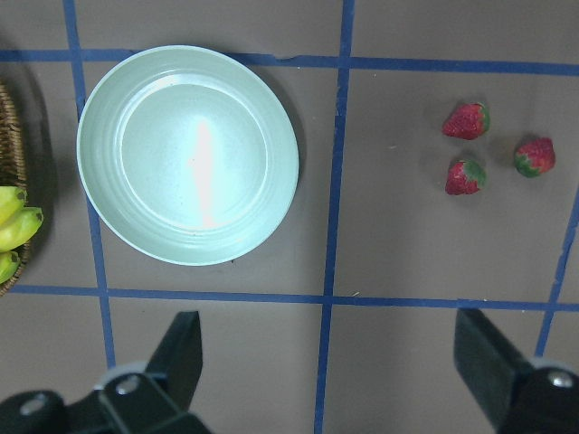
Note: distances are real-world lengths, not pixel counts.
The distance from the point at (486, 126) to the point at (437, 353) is 25.3 centimetres.
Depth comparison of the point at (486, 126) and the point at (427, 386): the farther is the point at (427, 386).
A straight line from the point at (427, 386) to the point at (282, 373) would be 16.6 centimetres long.
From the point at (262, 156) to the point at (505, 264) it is 27.0 centimetres.
